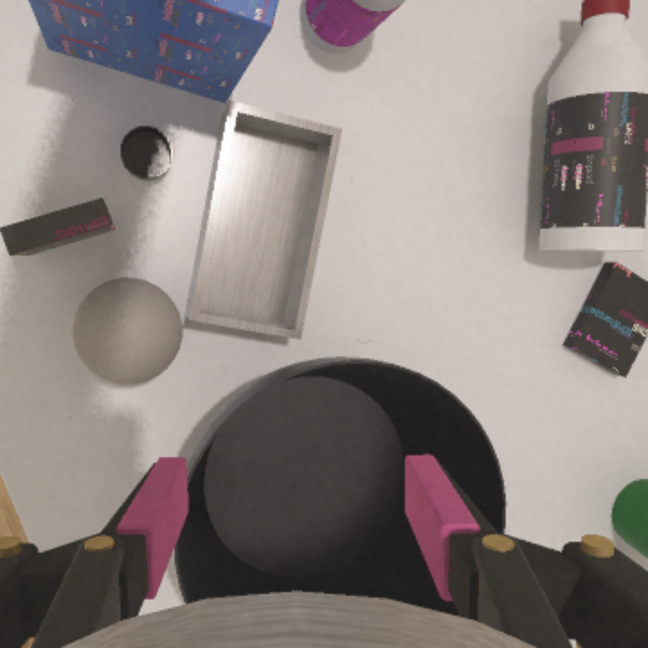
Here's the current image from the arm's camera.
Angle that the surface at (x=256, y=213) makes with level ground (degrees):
0
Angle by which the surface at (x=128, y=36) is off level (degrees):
90
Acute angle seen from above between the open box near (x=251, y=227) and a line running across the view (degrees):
78
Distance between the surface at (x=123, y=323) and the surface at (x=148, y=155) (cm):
12.1
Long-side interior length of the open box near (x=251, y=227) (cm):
12.6
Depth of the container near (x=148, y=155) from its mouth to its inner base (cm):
1.2
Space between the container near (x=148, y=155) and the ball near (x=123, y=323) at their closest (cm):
6.4
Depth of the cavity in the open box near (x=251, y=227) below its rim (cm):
3.4
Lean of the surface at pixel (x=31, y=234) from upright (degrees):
90
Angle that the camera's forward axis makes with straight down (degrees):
18
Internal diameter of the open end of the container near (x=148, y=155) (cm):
3.1
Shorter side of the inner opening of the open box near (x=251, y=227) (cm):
6.2
